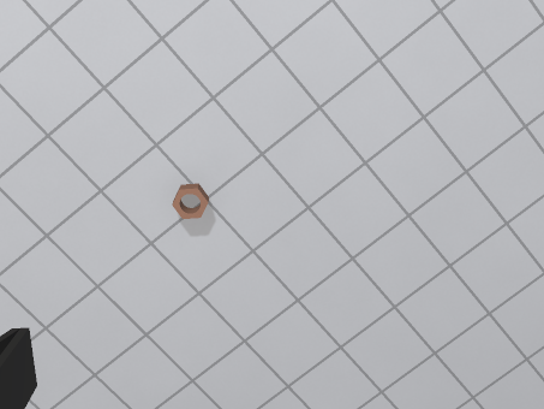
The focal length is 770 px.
Depth of the surface at <520, 138> from the viewer (inches)? A rough figure will do. Answer in JSON.
Answer: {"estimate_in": 9}
Report the depth value at the nut at <185, 209>. Answer in inches. A rough figure will do. Answer in JSON.
Answer: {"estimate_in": 9}
Distance of the surface at <256, 24> from the lens (inches)? A rough figure will do. Answer in JSON.
Answer: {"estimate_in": 9}
